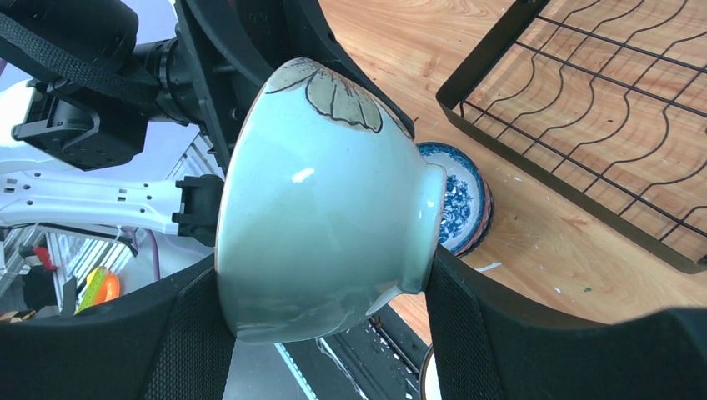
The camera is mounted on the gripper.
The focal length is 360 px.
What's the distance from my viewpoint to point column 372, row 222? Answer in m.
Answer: Around 0.110 m.
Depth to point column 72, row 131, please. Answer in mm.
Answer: Around 254 mm.
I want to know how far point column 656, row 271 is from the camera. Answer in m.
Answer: Around 0.320 m.
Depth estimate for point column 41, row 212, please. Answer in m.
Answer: Around 0.397 m.
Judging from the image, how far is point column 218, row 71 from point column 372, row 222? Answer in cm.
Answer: Around 12.0 cm.
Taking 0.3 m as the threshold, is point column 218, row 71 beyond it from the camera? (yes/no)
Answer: No.
